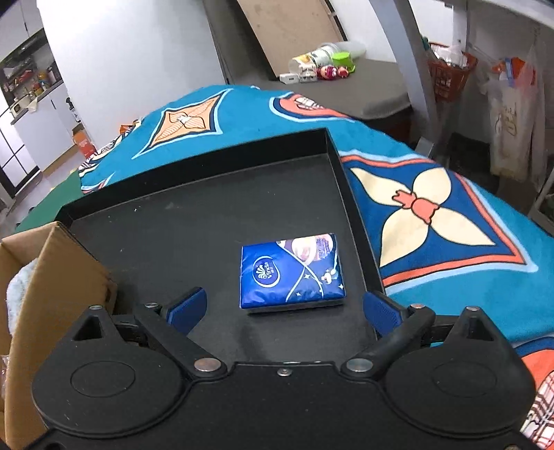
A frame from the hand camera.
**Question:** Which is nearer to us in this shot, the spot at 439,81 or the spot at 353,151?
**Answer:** The spot at 353,151.

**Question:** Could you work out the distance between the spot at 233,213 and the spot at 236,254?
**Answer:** 4.8 centimetres.

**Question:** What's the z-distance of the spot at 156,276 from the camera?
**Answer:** 21.4 centimetres.

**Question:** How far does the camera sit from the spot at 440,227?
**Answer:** 19.4 centimetres.

